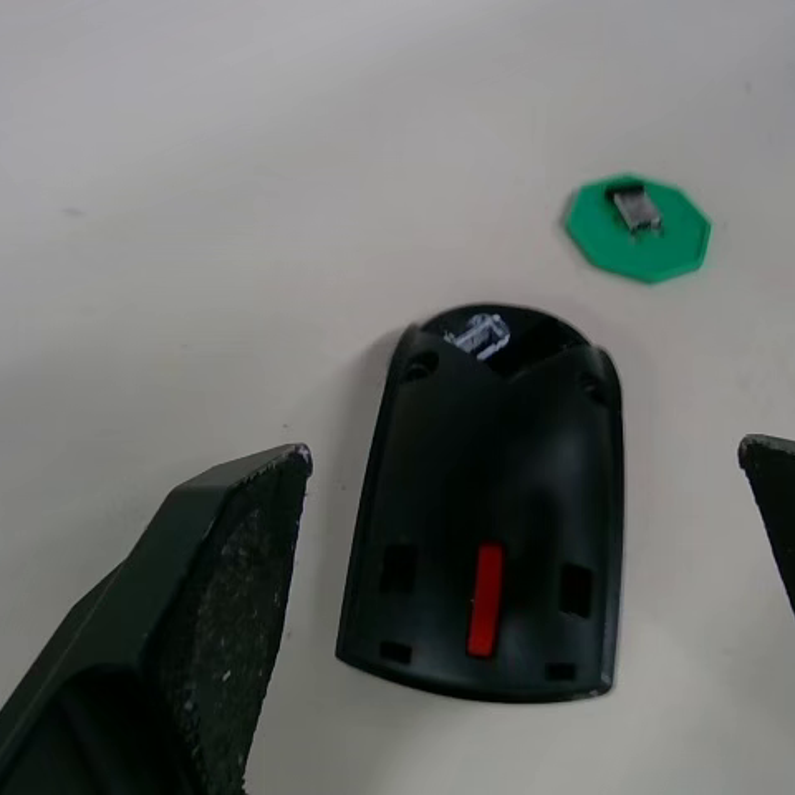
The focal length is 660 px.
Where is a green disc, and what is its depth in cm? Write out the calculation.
Position in the image: (658, 252)
Edge pixels: (570, 207), (705, 248)
Span in the image = sqrt((705 - 570)^2 + (248 - 207)^2) = 141 px
True span ≈ 4.6 cm
Distance from the camera = focal length * true span / span in the image = 660 * 4.6 / 141 = 21.5 cm
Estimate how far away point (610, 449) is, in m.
0.153
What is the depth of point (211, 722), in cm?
6.5
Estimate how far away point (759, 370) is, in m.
0.192
